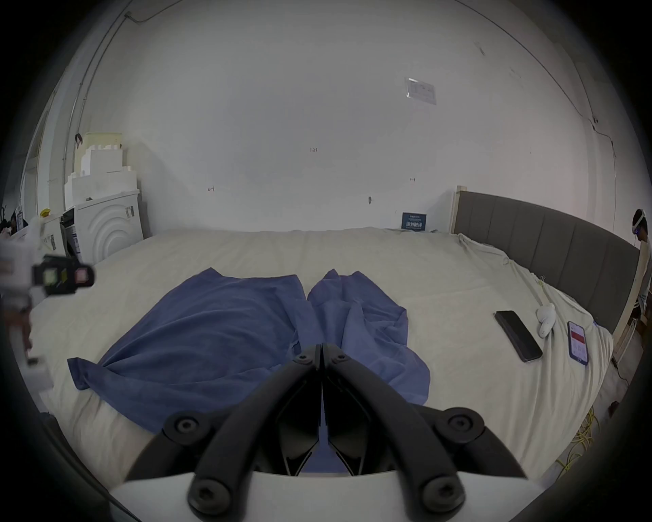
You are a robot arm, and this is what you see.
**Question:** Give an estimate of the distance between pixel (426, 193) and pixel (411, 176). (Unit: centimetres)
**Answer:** 15.3 cm

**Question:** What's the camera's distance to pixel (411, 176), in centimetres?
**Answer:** 105.2 cm

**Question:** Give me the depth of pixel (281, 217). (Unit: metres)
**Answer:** 1.113 m

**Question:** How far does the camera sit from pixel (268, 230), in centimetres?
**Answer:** 113.5 cm

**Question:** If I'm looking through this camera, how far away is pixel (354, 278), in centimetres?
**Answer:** 49.0 cm

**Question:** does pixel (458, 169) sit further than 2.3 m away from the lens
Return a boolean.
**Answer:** false

